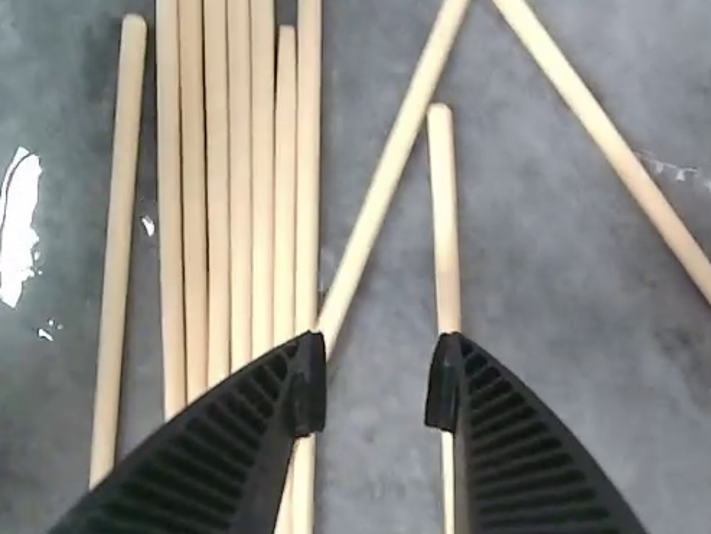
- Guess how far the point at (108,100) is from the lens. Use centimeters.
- It's 17 centimeters away.
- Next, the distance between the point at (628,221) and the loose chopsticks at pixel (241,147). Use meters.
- About 0.10 meters, straight-line.
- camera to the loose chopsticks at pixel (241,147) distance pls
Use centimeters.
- 17 centimeters.
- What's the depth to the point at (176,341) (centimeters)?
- I'd say 18 centimeters.
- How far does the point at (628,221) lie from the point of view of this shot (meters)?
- The camera is 0.17 meters from the point at (628,221).
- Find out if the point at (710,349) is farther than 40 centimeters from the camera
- no
